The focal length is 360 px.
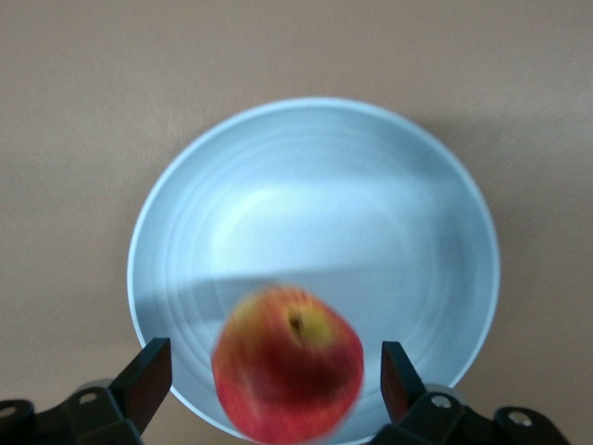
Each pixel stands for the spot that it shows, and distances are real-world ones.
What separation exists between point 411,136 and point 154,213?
0.455 ft

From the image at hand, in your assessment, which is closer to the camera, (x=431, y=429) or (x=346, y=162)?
(x=431, y=429)

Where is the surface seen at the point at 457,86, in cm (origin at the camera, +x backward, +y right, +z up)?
(-19.8, 8.8, 7.8)

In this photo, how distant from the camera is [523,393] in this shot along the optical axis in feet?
0.794

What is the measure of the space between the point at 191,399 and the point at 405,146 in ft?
0.606

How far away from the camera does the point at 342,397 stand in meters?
0.165

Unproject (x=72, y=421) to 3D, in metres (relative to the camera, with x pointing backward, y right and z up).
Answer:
(-0.096, -0.061, -0.052)

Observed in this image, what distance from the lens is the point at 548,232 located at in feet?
0.715

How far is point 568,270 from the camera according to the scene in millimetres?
224

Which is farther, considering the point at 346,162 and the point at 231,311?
the point at 231,311

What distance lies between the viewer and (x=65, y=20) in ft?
0.609

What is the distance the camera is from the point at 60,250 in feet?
0.696

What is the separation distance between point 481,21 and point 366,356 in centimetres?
20.2

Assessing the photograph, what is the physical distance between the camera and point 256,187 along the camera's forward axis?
0.199 m

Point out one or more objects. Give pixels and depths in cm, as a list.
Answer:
- apple [287, 363]: 16.1 cm
- blue plate [315, 167]: 19.7 cm

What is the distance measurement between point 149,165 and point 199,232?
0.156ft

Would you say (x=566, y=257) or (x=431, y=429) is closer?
(x=431, y=429)

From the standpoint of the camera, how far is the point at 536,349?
0.771ft
